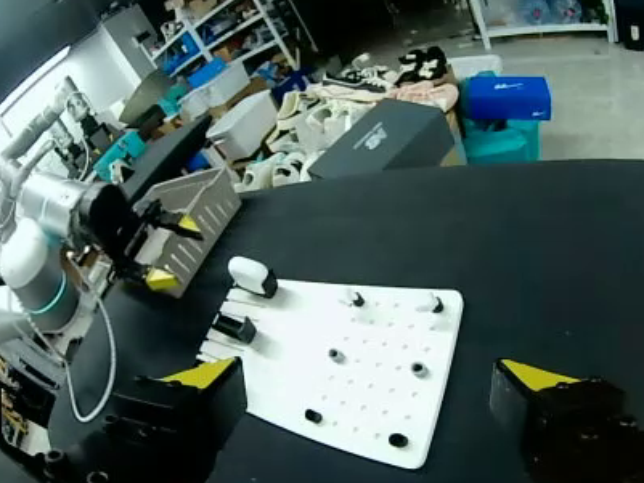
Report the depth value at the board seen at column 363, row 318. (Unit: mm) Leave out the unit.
313
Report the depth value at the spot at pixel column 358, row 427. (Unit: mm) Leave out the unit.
244
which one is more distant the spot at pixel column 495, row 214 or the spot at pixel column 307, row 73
spot at pixel column 307, row 73
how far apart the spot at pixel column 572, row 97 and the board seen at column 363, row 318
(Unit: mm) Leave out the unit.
2067
